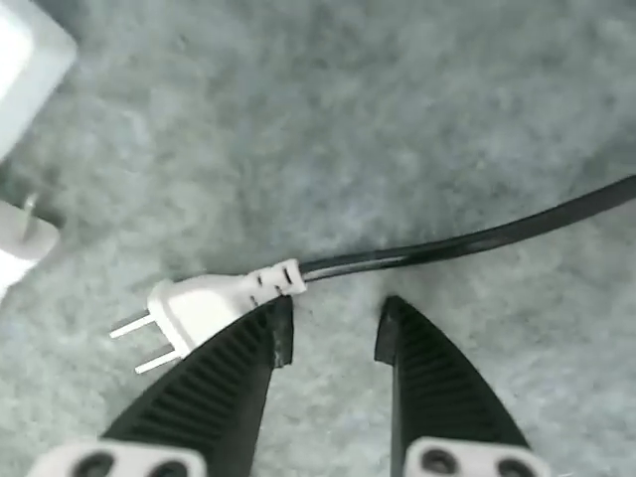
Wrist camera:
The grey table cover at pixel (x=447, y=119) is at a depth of 108 mm.
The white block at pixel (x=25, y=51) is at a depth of 109 mm.
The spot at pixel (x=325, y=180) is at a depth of 118 mm.
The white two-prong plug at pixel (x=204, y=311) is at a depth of 135 mm.
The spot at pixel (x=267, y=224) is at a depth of 126 mm.
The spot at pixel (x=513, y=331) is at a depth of 129 mm.
